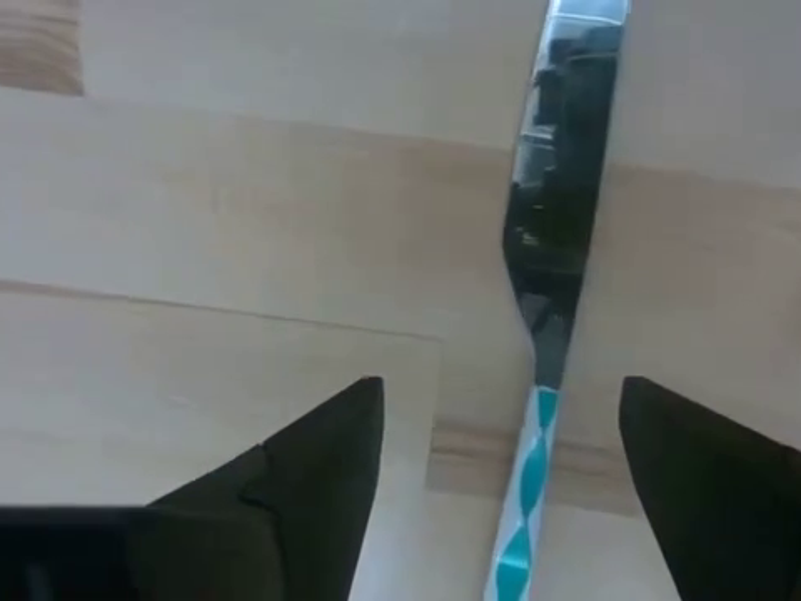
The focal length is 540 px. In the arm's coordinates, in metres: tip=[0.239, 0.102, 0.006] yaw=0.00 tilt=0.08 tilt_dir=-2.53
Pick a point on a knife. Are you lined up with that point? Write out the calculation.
Knife: at (541, 361)
Where the gripper would land: (503, 350)
Offset right in the image ≈ 0.009 m
Offset up in the image ≈ -0.002 m
Image right, in the arm's axes = (cos(yaw), sin(yaw)) = (cos(0.00), sin(0.00)) = (1.000, 0.000)
Image up, in the arm's axes = (-sin(yaw), cos(yaw)) = (0.000, 1.000)
Move = offset right * image right + offset up * image up = 0.009 * (1.000, 0.000) + (-0.002) * (0.000, 1.000) = (0.009, -0.002) m
New position = tip + move = (0.239, 0.102) + (0.009, -0.002) = (0.248, 0.100) m
Length of the move = sqrt(0.009^2 + (-0.002)^2) = 0.009 m
Lined up (within 0.02 m)? 0.009 < 0.02, so yes
